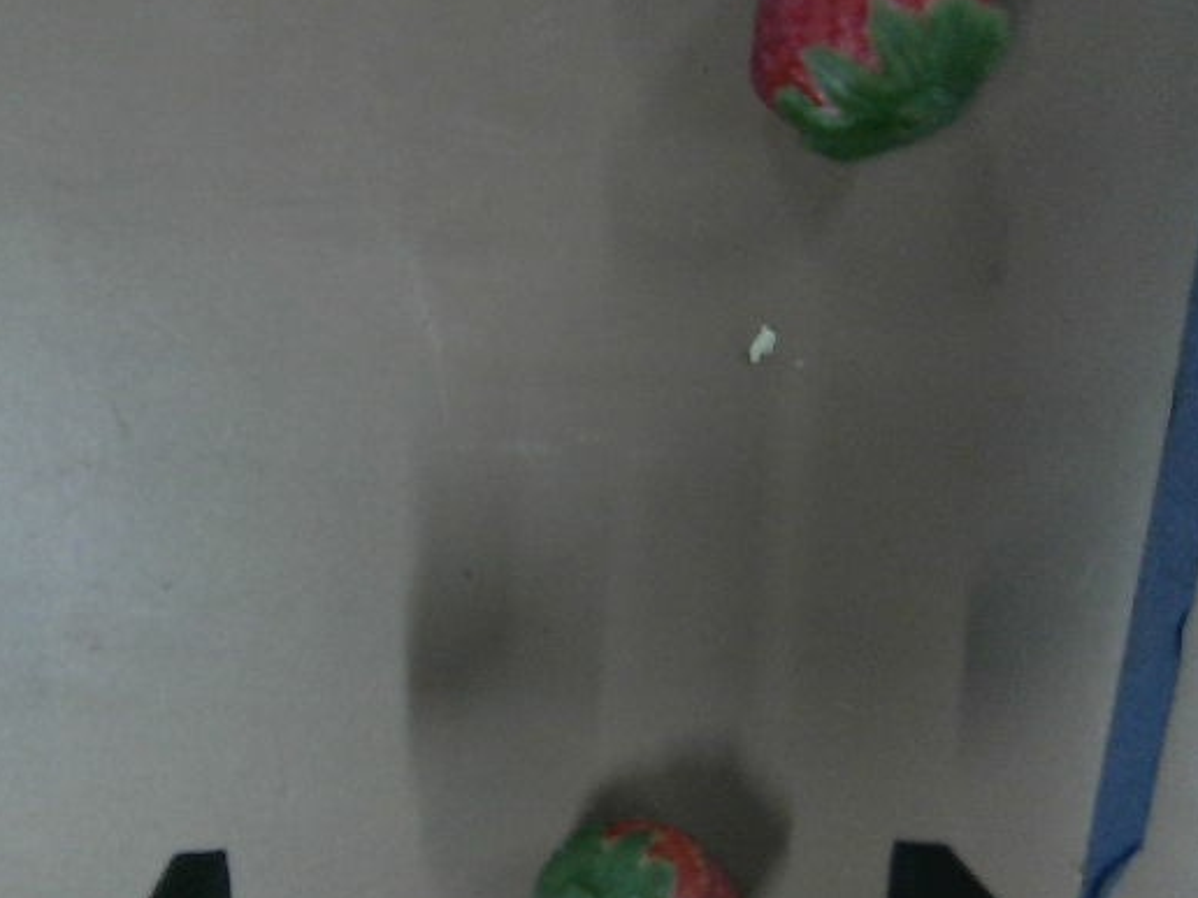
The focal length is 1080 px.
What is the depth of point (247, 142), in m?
0.163
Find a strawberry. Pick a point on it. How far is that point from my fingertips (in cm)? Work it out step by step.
Where the fingertips would meet: pixel (554, 873), depth ~ 16.0 cm
Strawberry: pixel (883, 29), depth ~ 13.3 cm
Forward = object depth - fingertip depth = 13.3 - 16.0 = -2.7 cm
Right of the fingertips ~ 3.9 cm
Down from the fingertips ~ -11.5 cm
Straight-line distance = sqrt(forward**2 + right**2 + down**2) = sqrt((-2.7)**2 + 3.9**2 + (-11.5)**2) = 12.4 cm
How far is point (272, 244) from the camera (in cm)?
16.6
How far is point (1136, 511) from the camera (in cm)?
17.7
